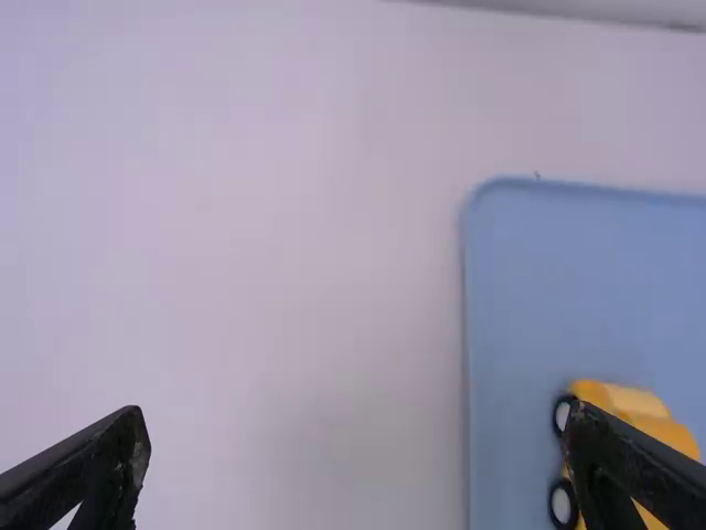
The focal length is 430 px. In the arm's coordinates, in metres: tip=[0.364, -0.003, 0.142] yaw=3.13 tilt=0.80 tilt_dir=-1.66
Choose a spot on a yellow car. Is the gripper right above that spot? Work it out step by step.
Yellow car: pixel (641, 409)
Going straight down, the gripper lands at: (333, 425)
Offset right in the picture ≈ 0.167 m
Offset up in the picture ≈ 0.008 m
Picture right, in the arm's axes = (cos(yaw), sin(yaw)) = (cos(3.13), sin(3.13)) = (-1.000, 0.012)
Picture up, in the arm's axes = (-sin(yaw), cos(yaw)) = (-0.012, -1.000)
Move = offset right · picture right + offset up · picture up = 0.167 · (-1.000, 0.012) + 0.008 · (-0.012, -1.000) = (-0.167, -0.006) m
Goal = tip + move = (0.364, -0.003) + (-0.167, -0.006) = (0.197, -0.009) m
Distance to move = √((-0.167)² + (-0.006)²) = 0.167 m
Lined up (within 0.02 m)? 0.167 ≥ 0.02, so no
